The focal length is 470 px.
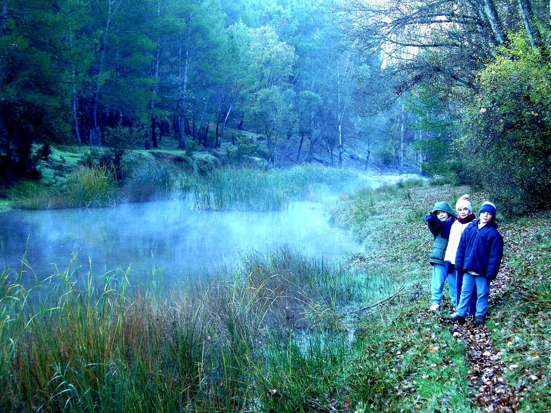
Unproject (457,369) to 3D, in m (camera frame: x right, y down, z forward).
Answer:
(1.57, 1.41, 4.06)

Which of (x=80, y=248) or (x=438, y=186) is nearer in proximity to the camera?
(x=80, y=248)

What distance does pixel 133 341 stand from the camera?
4559mm

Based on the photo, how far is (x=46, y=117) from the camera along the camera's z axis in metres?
16.8

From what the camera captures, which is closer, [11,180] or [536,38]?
[536,38]

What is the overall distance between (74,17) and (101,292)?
14.8 m

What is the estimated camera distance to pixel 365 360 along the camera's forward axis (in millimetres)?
4625

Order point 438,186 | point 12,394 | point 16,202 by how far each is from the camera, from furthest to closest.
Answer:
point 438,186
point 16,202
point 12,394

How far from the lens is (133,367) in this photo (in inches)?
159

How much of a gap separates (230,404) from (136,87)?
23.4m

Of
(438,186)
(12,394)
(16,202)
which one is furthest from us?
(438,186)

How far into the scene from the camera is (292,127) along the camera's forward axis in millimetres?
40219

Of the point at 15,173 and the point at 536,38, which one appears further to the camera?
the point at 15,173

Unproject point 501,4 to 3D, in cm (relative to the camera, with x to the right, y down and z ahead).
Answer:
(563, -503, 1171)

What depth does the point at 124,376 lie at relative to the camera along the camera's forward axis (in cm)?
380

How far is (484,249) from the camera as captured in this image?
189 inches

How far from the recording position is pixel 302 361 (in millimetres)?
4512

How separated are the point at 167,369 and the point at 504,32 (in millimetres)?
9746

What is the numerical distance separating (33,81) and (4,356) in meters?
15.4

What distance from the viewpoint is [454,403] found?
11.8 ft

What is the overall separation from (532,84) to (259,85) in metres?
32.9

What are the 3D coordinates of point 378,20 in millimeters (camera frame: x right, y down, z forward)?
(2682, -4828, 12211)

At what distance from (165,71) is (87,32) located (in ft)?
19.8
